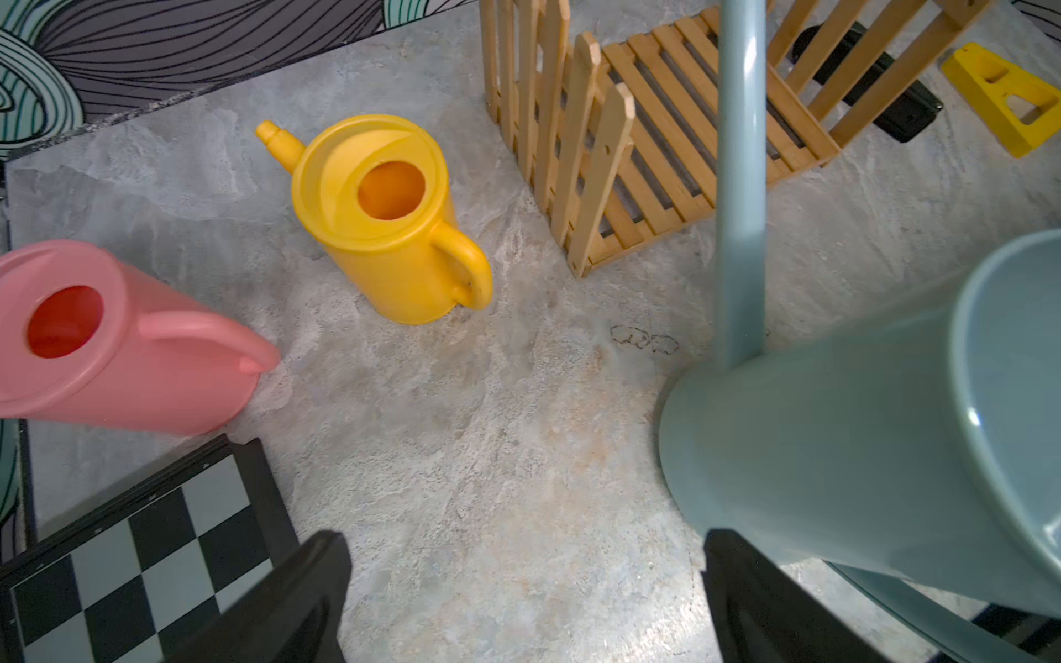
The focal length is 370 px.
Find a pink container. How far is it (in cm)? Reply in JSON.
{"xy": [116, 353], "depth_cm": 19.8}
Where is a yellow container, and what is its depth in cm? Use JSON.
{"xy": [370, 178], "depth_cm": 23.2}
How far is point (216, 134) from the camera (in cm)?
37.9
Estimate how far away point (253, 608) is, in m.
0.068
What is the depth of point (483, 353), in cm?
31.6
